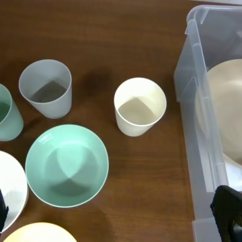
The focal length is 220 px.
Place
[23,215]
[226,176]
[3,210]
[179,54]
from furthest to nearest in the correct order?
[179,54], [23,215], [226,176], [3,210]

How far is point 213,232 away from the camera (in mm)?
287

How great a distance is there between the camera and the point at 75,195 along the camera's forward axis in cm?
33.7

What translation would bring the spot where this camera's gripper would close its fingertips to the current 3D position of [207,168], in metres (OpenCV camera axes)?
(0.120, 0.029, 0.199)

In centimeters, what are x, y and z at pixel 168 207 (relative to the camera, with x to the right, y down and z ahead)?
(7.5, 13.6, 34.6)

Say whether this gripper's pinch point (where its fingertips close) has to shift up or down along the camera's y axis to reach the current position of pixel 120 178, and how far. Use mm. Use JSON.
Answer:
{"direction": "down", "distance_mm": 60}

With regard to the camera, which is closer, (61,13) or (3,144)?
(3,144)

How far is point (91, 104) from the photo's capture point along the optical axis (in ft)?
1.33

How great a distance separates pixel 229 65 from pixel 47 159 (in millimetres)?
351

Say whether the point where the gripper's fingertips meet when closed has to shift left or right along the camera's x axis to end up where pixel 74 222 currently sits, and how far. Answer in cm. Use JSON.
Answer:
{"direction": "left", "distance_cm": 6.6}

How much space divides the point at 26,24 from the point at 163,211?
464 millimetres

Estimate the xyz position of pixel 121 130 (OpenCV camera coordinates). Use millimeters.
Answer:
(1, 17, 378)

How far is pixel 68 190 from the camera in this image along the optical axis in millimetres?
341

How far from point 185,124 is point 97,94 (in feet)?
0.56

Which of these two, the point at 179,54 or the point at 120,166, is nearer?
the point at 120,166

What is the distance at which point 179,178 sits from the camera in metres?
0.36

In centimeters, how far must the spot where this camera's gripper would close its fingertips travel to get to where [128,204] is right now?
26.6

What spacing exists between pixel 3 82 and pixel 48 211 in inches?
9.97

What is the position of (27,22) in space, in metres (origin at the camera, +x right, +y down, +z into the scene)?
(-0.205, -0.217, 0.470)

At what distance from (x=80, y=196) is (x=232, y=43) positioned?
1.194ft

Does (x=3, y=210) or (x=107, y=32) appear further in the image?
(x=107, y=32)

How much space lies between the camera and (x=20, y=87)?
313mm

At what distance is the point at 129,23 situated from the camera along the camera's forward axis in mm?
488

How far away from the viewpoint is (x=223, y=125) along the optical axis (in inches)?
15.54

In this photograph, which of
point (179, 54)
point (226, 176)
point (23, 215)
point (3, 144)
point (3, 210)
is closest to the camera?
point (3, 210)

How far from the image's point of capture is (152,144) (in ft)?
1.26

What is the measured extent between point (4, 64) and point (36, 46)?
0.238ft
